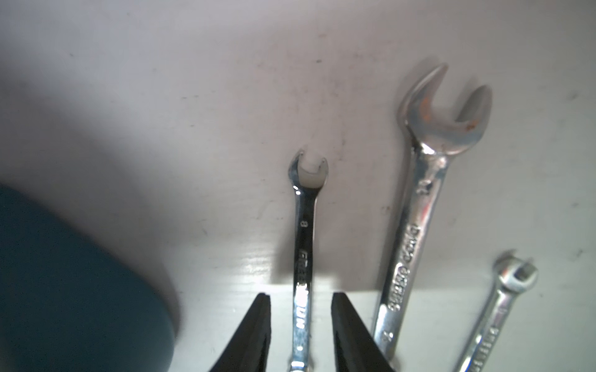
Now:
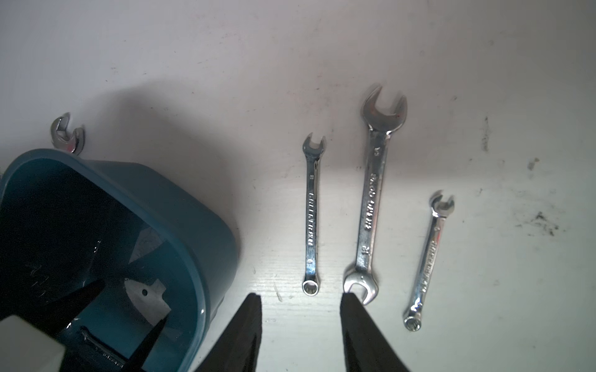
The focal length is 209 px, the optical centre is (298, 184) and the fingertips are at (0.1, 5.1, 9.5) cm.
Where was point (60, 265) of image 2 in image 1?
out of view
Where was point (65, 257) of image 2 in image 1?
out of view
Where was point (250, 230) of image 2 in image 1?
[203, 295]
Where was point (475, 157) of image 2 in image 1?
[583, 201]
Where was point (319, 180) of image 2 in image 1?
[317, 226]
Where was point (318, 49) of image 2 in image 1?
out of view
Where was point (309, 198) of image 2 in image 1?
[299, 257]
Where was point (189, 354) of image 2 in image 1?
out of view
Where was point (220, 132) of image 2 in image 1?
[136, 135]
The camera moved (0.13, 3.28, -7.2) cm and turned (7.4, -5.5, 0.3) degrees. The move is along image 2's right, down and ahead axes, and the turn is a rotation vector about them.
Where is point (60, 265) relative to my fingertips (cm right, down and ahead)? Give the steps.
Same point in image 1: out of view, so can't triangulate
Depth by eye ≈ 18.8 cm
Right of the camera ≈ -21.6 cm
Down from the camera ≈ 6.8 cm
From the fingertips = (right, down, depth) - fingertips = (-21.6, 6.8, 18.8) - (0.1, 5.1, 9.5) = (-21.7, 1.7, 9.3) cm
Would the fingertips close on that exact spot? no
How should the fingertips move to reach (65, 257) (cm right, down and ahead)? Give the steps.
Same point in image 1: out of view, so can't triangulate
Depth by eye ≈ 18.9 cm
Right of the camera ≈ -21.3 cm
Down from the camera ≈ 6.3 cm
From the fingertips = (right, down, depth) - fingertips = (-21.3, 6.3, 18.9) - (0.1, 5.1, 9.5) = (-21.4, 1.2, 9.4) cm
Would the fingertips close on that exact spot? no
